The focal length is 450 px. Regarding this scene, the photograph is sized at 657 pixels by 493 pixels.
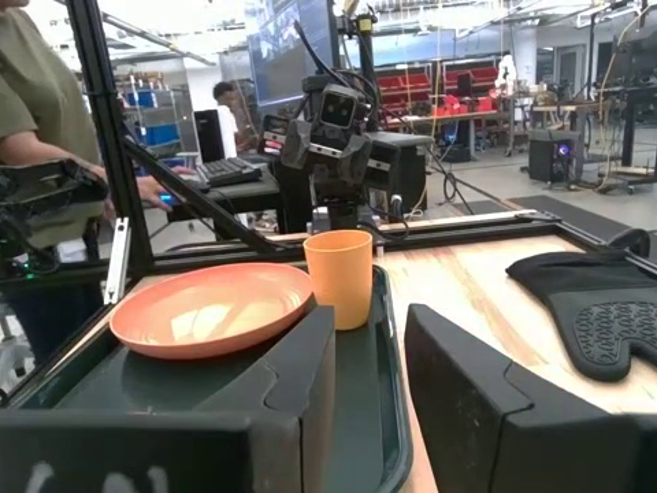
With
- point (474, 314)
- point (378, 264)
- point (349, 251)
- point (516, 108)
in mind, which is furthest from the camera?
point (516, 108)

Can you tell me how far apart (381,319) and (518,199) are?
4.14 metres

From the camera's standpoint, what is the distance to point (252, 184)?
120.7 centimetres

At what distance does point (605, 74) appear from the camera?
4093 millimetres

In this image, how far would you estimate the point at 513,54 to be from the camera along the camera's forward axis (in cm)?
465.7

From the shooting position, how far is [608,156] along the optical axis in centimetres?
420.5

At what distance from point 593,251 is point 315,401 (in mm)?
717

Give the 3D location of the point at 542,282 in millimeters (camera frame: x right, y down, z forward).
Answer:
(268, 45, 558)

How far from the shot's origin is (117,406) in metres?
0.42

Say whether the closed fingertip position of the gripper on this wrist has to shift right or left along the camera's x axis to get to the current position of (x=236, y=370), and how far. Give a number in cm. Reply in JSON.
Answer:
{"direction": "left", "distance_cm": 10.6}

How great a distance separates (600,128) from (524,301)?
453.4 centimetres

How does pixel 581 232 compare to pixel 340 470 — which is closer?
pixel 340 470

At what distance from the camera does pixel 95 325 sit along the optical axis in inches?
23.66

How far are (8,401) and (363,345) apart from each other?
0.36 m

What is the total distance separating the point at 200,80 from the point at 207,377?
4786 mm

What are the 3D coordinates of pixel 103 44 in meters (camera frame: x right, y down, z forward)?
(-0.328, -0.294, 0.644)

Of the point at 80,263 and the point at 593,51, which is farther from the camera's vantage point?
the point at 593,51

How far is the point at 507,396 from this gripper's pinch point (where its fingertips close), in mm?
48

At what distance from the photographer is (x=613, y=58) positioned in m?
3.96

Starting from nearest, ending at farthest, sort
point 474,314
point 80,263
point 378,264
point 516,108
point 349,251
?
point 349,251 → point 474,314 → point 378,264 → point 80,263 → point 516,108

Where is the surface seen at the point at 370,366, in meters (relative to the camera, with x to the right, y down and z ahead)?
(0.041, 0.119, 0.444)

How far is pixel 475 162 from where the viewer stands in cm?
510.0

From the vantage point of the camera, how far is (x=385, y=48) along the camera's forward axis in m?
4.59

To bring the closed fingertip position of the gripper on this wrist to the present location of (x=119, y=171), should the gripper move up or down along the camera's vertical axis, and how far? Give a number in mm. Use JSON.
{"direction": "up", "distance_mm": 135}

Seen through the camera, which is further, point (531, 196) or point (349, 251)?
point (531, 196)

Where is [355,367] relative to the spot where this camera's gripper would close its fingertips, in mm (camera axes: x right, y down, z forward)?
(17, 102, 338)

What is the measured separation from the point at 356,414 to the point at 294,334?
32.0 centimetres
